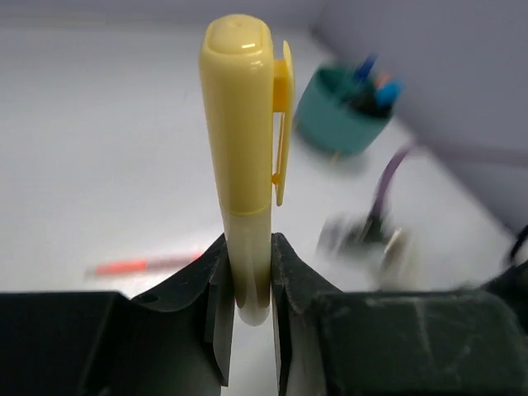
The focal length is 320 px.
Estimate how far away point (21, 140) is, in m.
0.364
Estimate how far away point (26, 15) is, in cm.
50.6
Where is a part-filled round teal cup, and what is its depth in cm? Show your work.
Pixel: (332, 127)
Endpoints: (305, 89), (377, 135)
Apparent size = √((377 − 305)² + (135 − 89)²) = 85 px
True size ≈ 13.8 cm
Depth = focal length × true size ÷ apparent size = 320 × 13.8 ÷ 85 = 52.0 cm
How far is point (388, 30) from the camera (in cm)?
75.7
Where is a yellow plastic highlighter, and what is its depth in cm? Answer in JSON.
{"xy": [248, 86], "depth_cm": 6.3}
